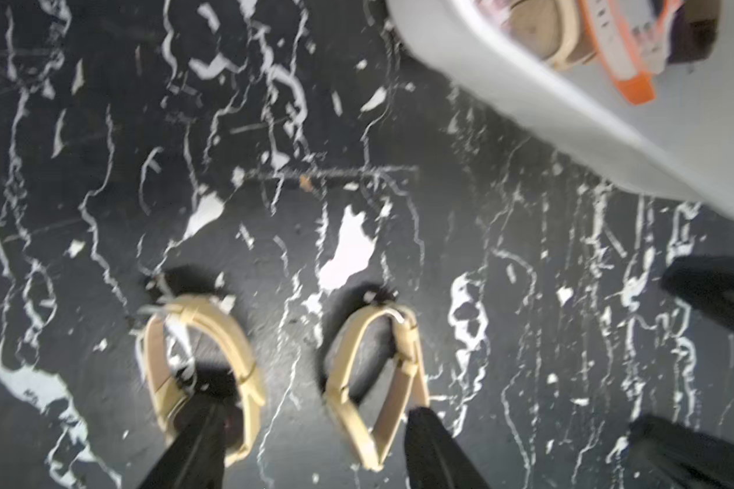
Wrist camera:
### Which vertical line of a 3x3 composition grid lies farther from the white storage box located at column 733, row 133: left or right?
Left

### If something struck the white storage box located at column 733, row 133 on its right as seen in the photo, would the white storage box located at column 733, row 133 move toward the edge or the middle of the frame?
The middle

